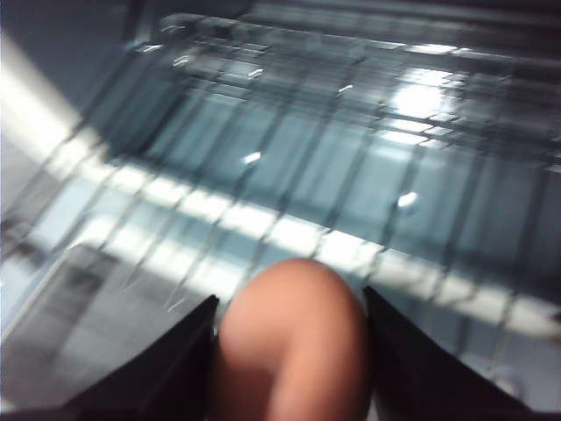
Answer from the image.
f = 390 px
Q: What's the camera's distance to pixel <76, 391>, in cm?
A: I'd say 22.3 cm.
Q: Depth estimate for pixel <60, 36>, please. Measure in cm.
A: That's 21.1 cm.
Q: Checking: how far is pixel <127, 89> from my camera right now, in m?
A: It's about 0.255 m away.
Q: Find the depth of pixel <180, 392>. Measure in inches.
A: Roughly 3.3 in from the viewpoint.
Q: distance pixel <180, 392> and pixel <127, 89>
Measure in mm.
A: My estimate is 221 mm.
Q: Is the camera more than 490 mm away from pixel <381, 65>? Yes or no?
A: No
